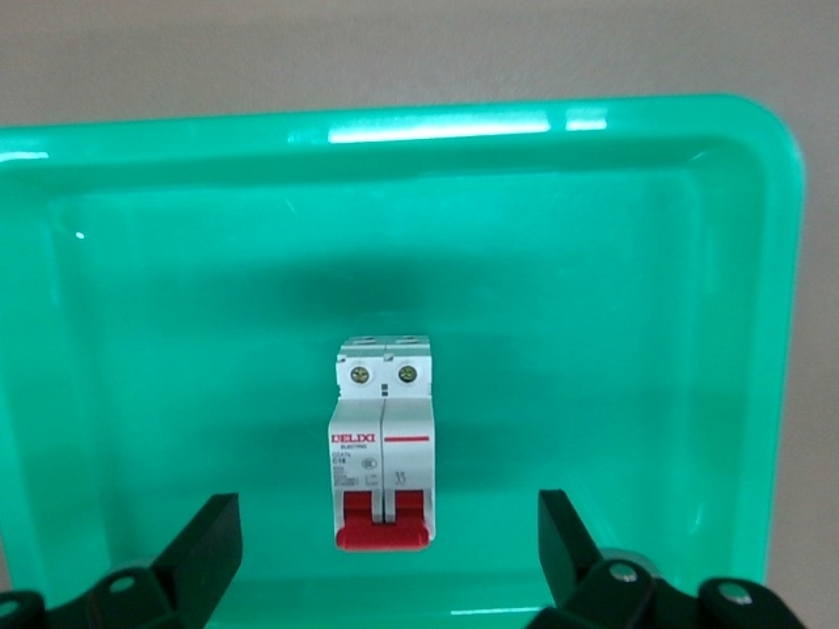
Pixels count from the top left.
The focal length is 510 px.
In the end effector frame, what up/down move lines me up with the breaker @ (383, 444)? Up: 1.5cm
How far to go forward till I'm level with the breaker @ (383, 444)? 1.0cm
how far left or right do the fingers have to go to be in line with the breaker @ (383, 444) Left: 0.2cm
